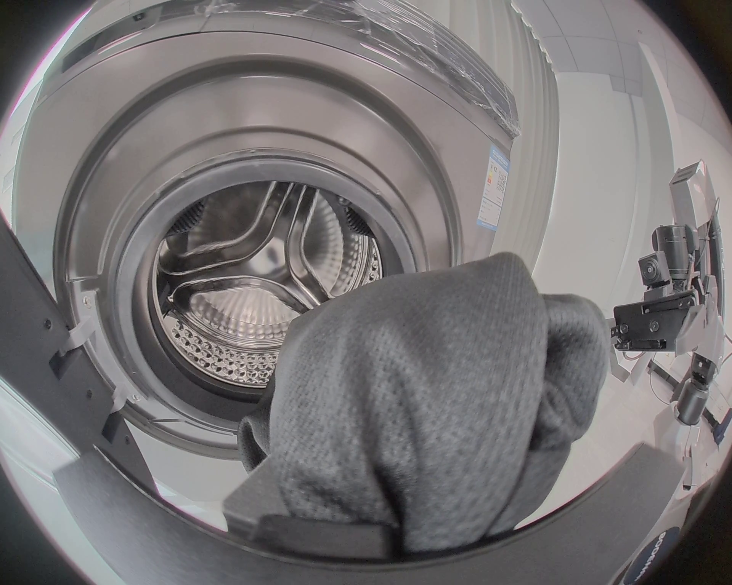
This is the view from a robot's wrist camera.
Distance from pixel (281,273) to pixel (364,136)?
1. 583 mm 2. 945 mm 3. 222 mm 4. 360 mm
4
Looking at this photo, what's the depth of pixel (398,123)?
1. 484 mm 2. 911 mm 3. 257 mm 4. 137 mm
4
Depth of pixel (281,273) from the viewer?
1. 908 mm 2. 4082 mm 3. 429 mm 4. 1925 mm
3
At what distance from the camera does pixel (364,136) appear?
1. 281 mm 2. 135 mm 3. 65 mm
2
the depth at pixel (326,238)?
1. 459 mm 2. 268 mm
1
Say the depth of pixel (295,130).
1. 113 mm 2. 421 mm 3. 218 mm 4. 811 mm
1
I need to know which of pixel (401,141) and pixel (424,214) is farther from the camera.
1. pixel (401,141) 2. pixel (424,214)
2
